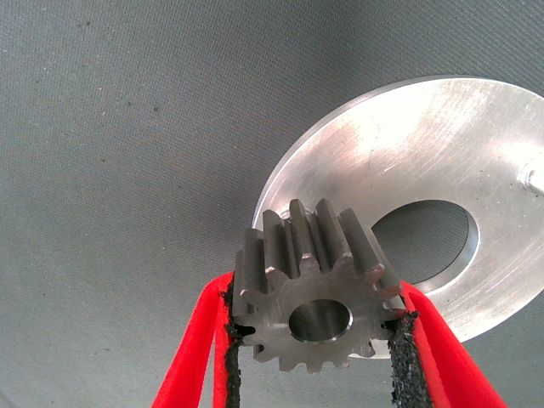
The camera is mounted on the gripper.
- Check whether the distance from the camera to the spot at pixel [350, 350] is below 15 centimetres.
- Yes.
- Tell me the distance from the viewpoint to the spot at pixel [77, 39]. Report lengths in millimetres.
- Close to 98 millimetres.
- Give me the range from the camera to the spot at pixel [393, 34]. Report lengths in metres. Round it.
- Around 0.10 metres.
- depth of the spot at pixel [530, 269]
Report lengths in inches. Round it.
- That's 6 inches.
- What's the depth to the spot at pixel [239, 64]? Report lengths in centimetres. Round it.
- About 10 centimetres from the camera.
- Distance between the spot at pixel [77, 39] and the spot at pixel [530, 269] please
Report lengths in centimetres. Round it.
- Around 19 centimetres.
